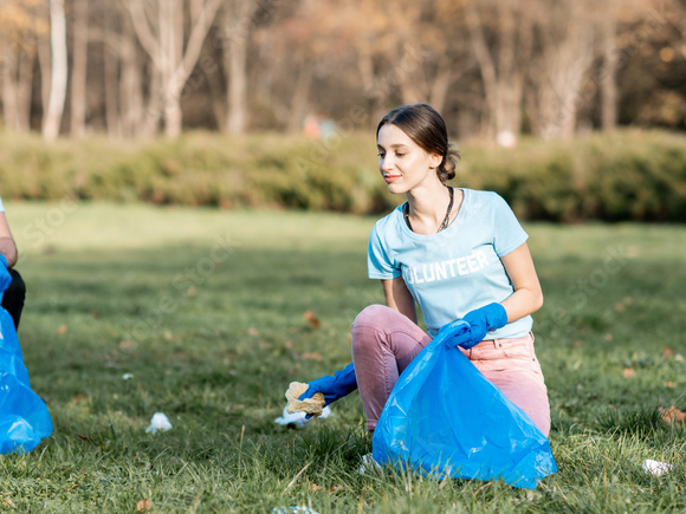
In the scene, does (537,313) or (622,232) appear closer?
(537,313)

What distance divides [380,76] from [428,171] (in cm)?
3126

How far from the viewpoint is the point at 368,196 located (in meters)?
16.1

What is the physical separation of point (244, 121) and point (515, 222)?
115 ft

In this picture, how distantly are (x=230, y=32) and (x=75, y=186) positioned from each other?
16503mm

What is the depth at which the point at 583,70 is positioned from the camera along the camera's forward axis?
29.2 metres

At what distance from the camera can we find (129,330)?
5972 mm

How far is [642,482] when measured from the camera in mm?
2846

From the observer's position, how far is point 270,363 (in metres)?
4.96

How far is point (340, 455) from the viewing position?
3.05m

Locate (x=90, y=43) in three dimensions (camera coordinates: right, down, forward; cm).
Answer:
(-1289, -1091, 4344)

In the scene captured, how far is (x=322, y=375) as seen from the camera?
472 centimetres

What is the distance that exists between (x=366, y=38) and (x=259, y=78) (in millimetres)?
13027

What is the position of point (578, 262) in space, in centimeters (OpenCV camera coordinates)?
(260, 7, 971)

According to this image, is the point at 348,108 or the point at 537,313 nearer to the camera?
the point at 537,313

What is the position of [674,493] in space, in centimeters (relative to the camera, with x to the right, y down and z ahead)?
(102, 73, 268)

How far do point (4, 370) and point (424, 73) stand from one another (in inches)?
1235

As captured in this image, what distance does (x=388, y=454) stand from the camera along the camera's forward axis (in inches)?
109

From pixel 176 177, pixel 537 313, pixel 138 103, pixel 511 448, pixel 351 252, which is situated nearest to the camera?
pixel 511 448

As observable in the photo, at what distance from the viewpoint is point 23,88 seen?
3962cm

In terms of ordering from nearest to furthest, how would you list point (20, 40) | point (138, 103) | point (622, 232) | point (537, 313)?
1. point (537, 313)
2. point (622, 232)
3. point (20, 40)
4. point (138, 103)

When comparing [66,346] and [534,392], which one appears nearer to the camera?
[534,392]

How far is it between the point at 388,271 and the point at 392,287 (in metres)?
0.08
